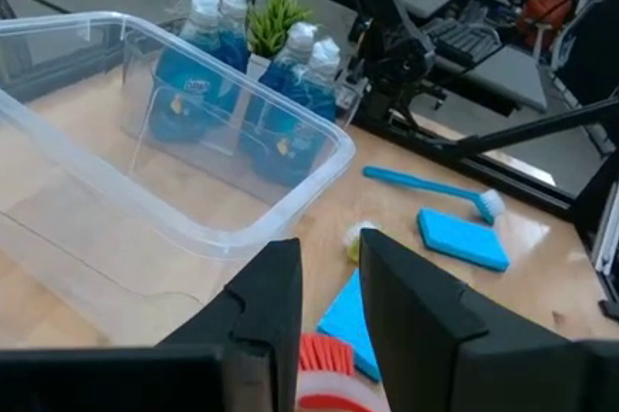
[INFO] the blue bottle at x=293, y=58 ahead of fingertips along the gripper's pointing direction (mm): 412
